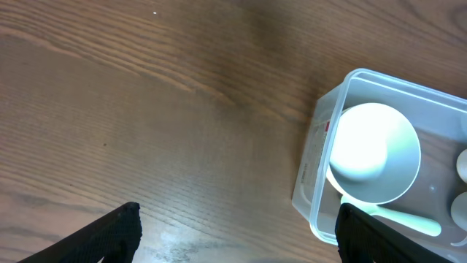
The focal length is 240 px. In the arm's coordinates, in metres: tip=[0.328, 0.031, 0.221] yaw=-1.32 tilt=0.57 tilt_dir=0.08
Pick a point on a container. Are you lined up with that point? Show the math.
Container: at (433, 109)
Where the gripper would land: (216, 173)
Gap right in the image ≈ 0.260 m
Gap up in the image ≈ 0.082 m
Image right, in the arm's axes = (cos(yaw), sin(yaw)) = (cos(-1.32), sin(-1.32)) = (0.248, -0.969)
Image up, in the arm's axes = (-sin(yaw), cos(yaw)) = (0.969, 0.248)
Move = gap right * image right + gap up * image up = 0.260 * (0.248, -0.969) + 0.082 * (0.969, 0.248) = (0.144, -0.232) m
Target = tip + move = (0.328, 0.031) + (0.144, -0.232) = (0.472, -0.201) m
Distance to move = sqrt(0.144^2 + (-0.232)^2) = 0.273 m
Lined up (within 0.02 m)? 0.273 >= 0.02, so no
